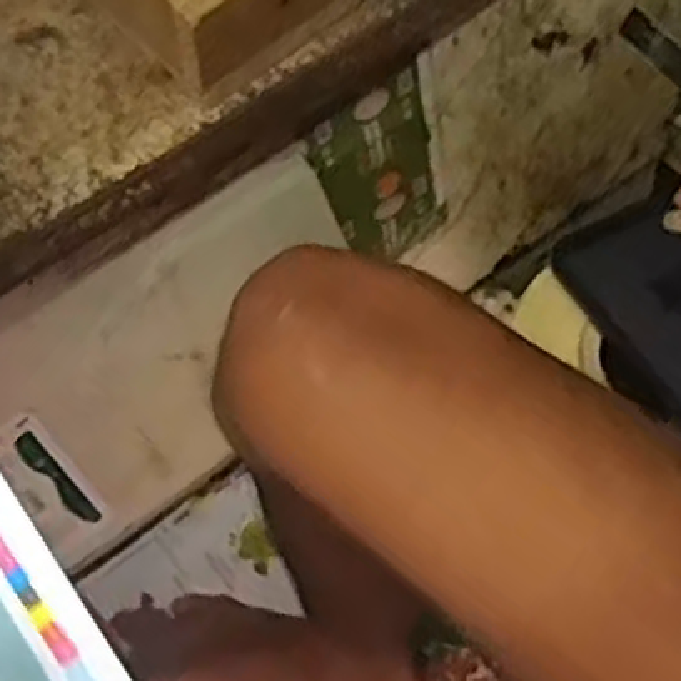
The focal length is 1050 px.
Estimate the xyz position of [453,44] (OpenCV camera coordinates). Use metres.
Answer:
(0.075, -0.197, 0.689)

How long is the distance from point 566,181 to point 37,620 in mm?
688

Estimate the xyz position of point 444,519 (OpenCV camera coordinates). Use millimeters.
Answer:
(32, 55, 338)

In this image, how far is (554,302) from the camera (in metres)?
0.604

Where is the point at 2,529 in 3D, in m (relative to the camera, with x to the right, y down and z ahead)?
(-0.092, 0.051, 0.288)

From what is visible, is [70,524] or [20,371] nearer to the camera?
[20,371]

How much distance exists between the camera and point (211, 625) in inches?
31.37

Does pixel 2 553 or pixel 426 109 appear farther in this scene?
pixel 426 109

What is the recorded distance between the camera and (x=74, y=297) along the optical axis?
635mm

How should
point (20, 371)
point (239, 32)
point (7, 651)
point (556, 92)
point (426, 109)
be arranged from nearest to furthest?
point (7, 651) → point (239, 32) → point (20, 371) → point (426, 109) → point (556, 92)

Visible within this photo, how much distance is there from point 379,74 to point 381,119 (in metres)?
0.047

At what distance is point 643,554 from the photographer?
0.338 m

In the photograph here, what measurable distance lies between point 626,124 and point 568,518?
2.075 feet

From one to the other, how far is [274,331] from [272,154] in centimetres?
31.8

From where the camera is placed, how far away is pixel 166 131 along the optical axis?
594 mm

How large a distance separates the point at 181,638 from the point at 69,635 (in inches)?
20.83

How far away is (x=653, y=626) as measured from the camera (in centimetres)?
33.3

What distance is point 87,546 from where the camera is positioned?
2.655ft

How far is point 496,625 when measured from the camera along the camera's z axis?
13.58 inches

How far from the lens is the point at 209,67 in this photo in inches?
22.30

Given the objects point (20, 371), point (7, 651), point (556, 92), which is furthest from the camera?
point (556, 92)

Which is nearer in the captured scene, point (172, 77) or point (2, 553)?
point (2, 553)

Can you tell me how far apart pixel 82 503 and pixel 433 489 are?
0.507 metres
